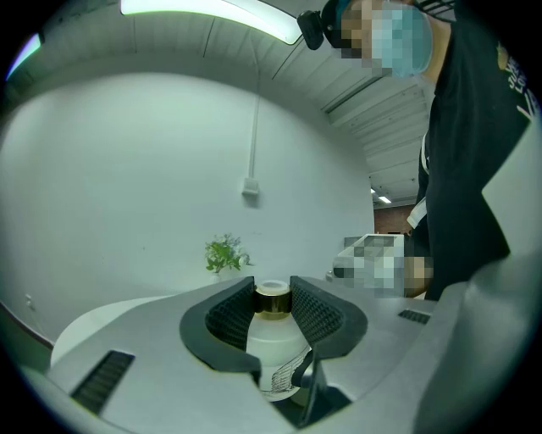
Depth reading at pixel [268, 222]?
81 cm
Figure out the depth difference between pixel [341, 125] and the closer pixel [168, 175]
88 cm
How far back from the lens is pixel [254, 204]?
78 cm
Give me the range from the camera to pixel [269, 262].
78 cm
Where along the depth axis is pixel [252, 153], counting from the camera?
81 cm
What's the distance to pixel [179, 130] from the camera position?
59 cm
